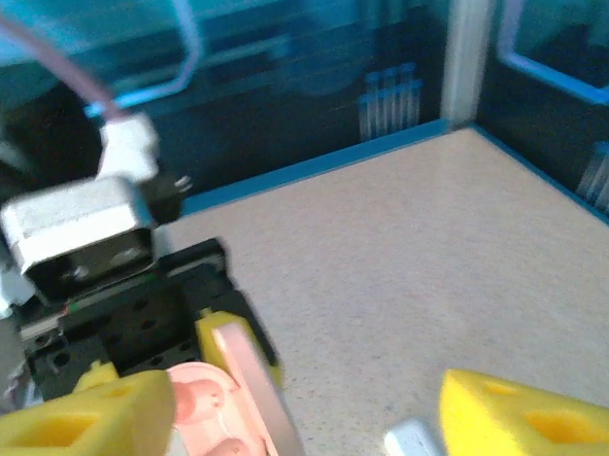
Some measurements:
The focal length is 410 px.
**Someone who gets it wrong says the pale blue earbud at <414, 448> is on which side of the gripper in the camera view, right or left?**
left

**Is there more horizontal room between the case at <211, 432> and the left edge of the photo than between it and the right edge?**
no

